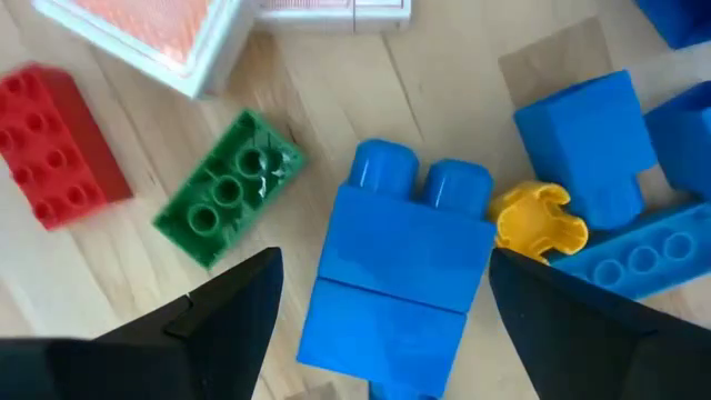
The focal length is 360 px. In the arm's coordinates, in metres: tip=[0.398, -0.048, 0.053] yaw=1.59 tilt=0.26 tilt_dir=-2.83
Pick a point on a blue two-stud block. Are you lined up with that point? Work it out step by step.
Blue two-stud block: pixel (394, 267)
Spot straight below the gripper: (390, 246)
Error right in the image ≈ 0.002 m
Error up in the image ≈ -0.009 m
Image right, in the arm's axes = (cos(yaw), sin(yaw)) = (cos(1.59), sin(1.59)) = (-0.019, 1.000)
Image up, in the arm's axes = (-sin(yaw), cos(yaw)) = (-1.000, -0.019)
Move = error right * image right + error up * image up = 0.002 * (-0.019, 1.000) + (-0.009) * (-1.000, -0.019) = (0.009, 0.002) m
Goal = tip + move = (0.398, -0.048) + (0.009, 0.002) = (0.407, -0.046) m
Distance to move = sqrt(0.009^2 + 0.002^2) = 0.009 m
Lined up (within 0.02 m)? 0.009 < 0.02, so yes
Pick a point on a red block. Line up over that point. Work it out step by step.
Red block: pixel (61, 146)
Spot straight below the gripper: (390, 246)
Error right in the image ≈ -0.138 m
Error up in the image ≈ 0.040 m
Image right, in the arm's axes = (cos(yaw), sin(yaw)) = (cos(1.59), sin(1.59)) = (-0.019, 1.000)
Image up, in the arm's axes = (-sin(yaw), cos(yaw)) = (-1.000, -0.019)
Move = error right * image right + error up * image up = -0.138 * (-0.019, 1.000) + 0.040 * (-1.000, -0.019) = (-0.037, -0.139) m
Goal = tip + move = (0.398, -0.048) + (-0.037, -0.139) = (0.361, -0.187) m
Distance to move = sqrt((-0.037)^2 + (-0.139)^2) = 0.144 m
Already lined up (within 0.02 m)? 0.144 >= 0.02, so no
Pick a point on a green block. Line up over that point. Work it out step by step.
Green block: pixel (228, 189)
Spot straight below the gripper: (390, 246)
Error right in the image ≈ -0.069 m
Error up in the image ≈ 0.021 m
Image right, in the arm's axes = (cos(yaw), sin(yaw)) = (cos(1.59), sin(1.59)) = (-0.019, 1.000)
Image up, in the arm's axes = (-sin(yaw), cos(yaw)) = (-1.000, -0.019)
Move = error right * image right + error up * image up = -0.069 * (-0.019, 1.000) + 0.021 * (-1.000, -0.019) = (-0.020, -0.069) m
Goal = tip + move = (0.398, -0.048) + (-0.020, -0.069) = (0.378, -0.117) m
Distance to move = sqrt((-0.020)^2 + (-0.069)^2) = 0.072 m
Already lined up (within 0.02 m)? 0.072 >= 0.02, so no
